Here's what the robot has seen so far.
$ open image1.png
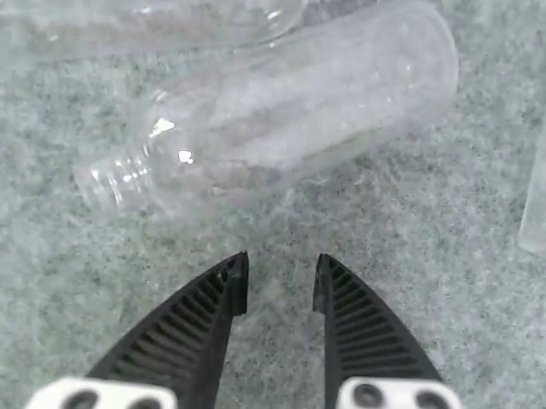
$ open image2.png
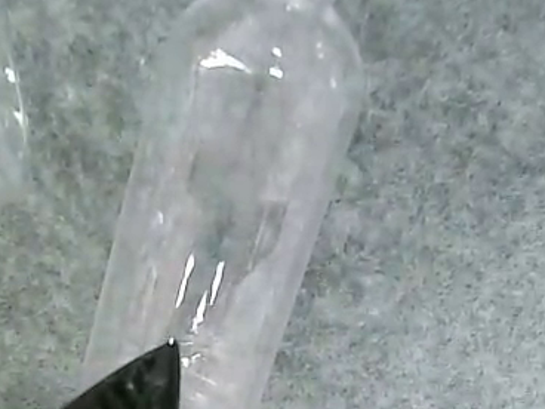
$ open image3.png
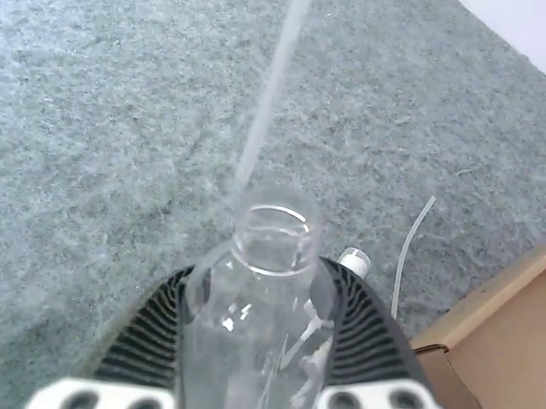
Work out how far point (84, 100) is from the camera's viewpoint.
Roughly 252 mm.
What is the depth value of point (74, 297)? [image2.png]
Roughly 166 mm.
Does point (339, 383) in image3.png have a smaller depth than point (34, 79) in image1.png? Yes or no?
Yes.
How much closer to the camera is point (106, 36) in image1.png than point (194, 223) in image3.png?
94 mm.
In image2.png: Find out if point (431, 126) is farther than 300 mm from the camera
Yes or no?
No.
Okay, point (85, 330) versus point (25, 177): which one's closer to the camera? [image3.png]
Point (85, 330).
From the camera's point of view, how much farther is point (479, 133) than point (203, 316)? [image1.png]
Roughly 55 mm.
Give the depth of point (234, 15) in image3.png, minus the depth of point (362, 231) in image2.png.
135 mm.
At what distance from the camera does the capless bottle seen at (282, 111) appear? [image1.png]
Roughly 140 mm.
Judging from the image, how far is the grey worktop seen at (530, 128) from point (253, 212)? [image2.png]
Roughly 75 mm.
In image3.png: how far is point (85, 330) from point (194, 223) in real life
Roughly 77 mm.
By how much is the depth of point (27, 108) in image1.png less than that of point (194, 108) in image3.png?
138 mm.
